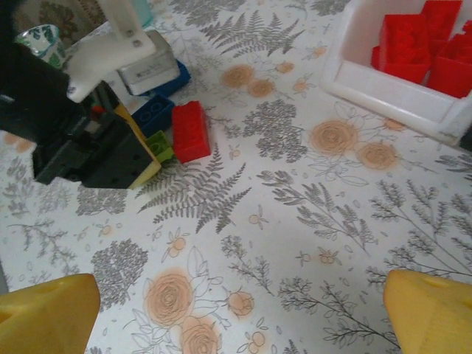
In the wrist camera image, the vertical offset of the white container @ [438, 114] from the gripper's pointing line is 2.6 cm up.
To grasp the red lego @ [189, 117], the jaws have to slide left.
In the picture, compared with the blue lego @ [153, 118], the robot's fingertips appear lower.
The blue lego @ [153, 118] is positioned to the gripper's left.
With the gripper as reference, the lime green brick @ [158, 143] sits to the left.
